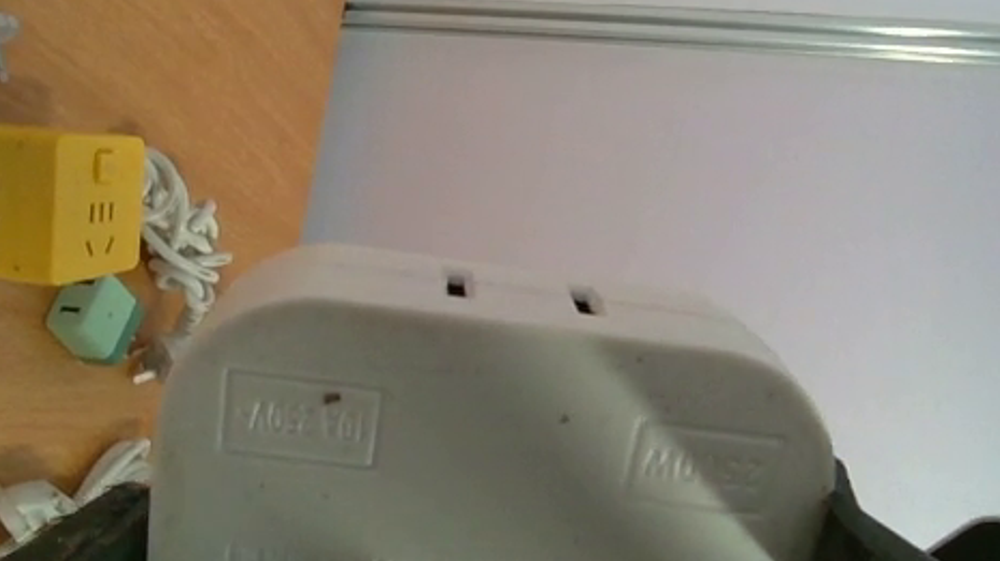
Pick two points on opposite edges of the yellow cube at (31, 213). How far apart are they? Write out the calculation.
Real size ≈ 5.9 cm
Endpoints: (28, 281), (37, 126)
Size in pixels = √((37 − 28)² + (281 − 126)²) = 155 px
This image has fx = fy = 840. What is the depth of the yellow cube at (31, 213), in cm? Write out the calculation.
Depth = focal length × real size ÷ size in pixels = 840 × 5.9 ÷ 155 = 32.0 cm
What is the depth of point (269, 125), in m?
0.701
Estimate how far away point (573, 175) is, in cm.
82.1
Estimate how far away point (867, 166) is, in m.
0.779
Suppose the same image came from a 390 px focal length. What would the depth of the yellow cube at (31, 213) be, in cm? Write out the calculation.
Depth = focal length × real size ÷ size in pixels = 390 × 5.9 ÷ 155 = 14.8 cm
